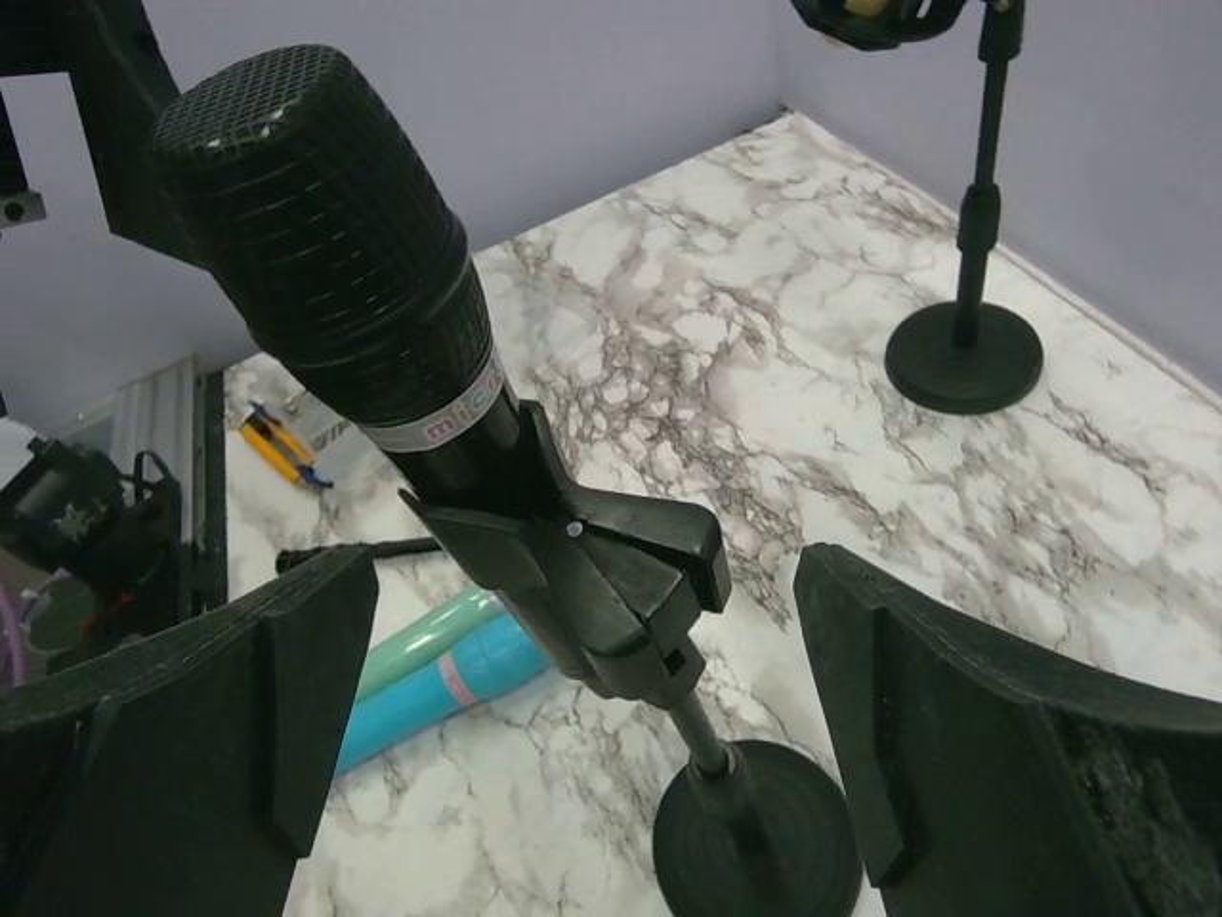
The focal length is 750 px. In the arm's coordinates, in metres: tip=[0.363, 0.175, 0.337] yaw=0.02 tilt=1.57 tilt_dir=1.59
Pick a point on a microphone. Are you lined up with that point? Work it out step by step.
Microphone: pixel (316, 214)
Where the gripper would land if lowered straight down: (595, 583)
Offset right in the image ≈ -0.028 m
Offset up in the image ≈ 0.029 m
Image right, in the arm's axes = (cos(yaw), sin(yaw)) = (cos(0.02), sin(0.02)) = (1.000, 0.020)
Image up, in the arm's axes = (-sin(yaw), cos(yaw)) = (-0.020, 1.000)
Move = offset right × image right + offset up × image up = -0.028 × (1.000, 0.020) + 0.029 × (-0.020, 1.000) = (-0.029, 0.028) m
New position = tip + move = (0.363, 0.175) + (-0.029, 0.028) = (0.334, 0.203) m
Distance to move = √((-0.029)² + 0.028²) = 0.040 m
Lined up (within 0.02 m)? 0.040 ≥ 0.02, so no
